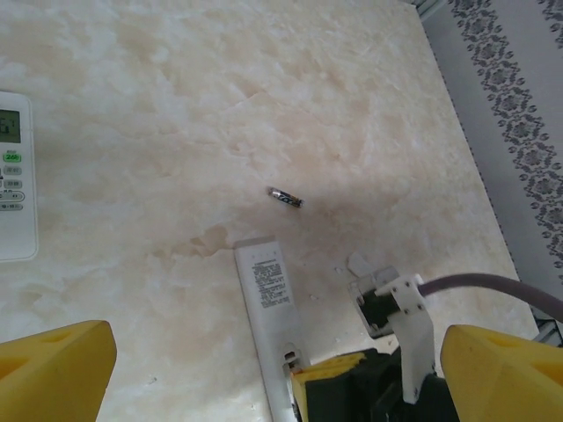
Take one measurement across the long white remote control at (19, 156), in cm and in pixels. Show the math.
Real size ≈ 12.8 cm
Edges: (19, 94), (19, 259)
Apparent size = 259 - 94 = 165 px
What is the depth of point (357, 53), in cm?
56.8
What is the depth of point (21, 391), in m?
0.061
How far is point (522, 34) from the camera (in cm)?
66.0
